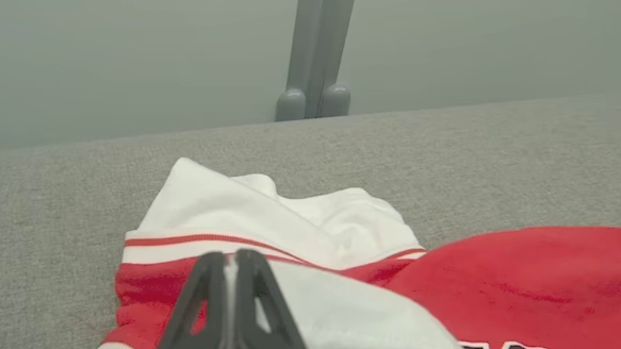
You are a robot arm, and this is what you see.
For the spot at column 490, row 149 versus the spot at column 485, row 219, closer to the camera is the spot at column 485, row 219.
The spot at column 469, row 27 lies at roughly 770 mm from the camera.
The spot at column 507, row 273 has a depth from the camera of 245 mm.
